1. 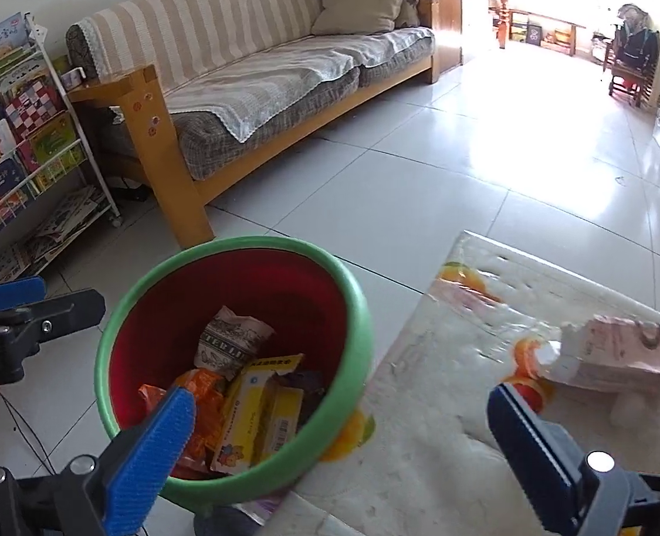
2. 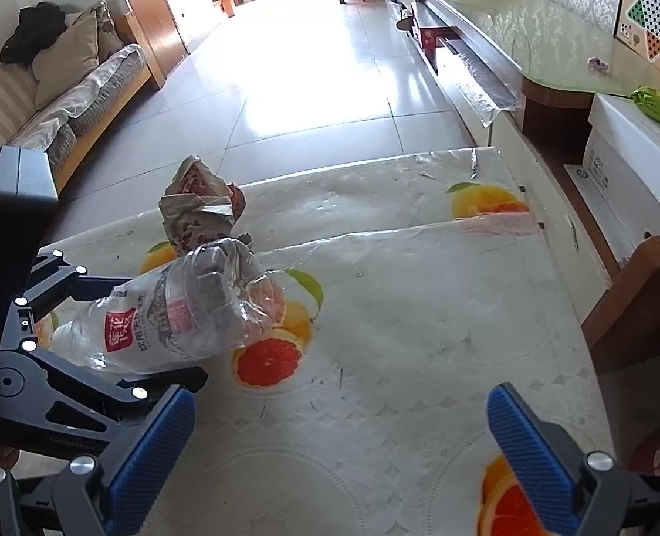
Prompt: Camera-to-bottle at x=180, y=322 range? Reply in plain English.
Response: Somewhere near 16.3 cm.

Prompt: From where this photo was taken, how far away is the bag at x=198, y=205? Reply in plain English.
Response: About 20.9 cm.

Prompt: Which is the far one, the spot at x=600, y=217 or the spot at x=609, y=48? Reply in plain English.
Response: The spot at x=609, y=48 lies farther out.

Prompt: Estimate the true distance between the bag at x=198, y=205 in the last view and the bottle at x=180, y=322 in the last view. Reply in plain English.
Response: Roughly 7.9 cm.

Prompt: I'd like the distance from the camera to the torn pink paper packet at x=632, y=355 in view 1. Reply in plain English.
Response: 18.2 cm, roughly.

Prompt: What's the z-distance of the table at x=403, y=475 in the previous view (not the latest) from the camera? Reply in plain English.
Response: Its depth is about 21.2 cm.

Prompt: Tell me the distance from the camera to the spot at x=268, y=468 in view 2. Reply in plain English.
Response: Looks like 16.1 cm.

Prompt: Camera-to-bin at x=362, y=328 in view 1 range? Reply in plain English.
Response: About 24.4 cm from the camera.

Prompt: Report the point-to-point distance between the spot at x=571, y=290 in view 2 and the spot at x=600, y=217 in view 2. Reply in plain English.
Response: Straight line: 12.0 cm.

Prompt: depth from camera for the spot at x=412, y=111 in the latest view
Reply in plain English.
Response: It's 113.3 cm away.

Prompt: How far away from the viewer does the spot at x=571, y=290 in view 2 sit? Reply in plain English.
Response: That's 45.0 cm.

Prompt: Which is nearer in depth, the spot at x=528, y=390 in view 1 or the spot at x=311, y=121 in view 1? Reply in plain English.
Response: That would be the spot at x=528, y=390 in view 1.

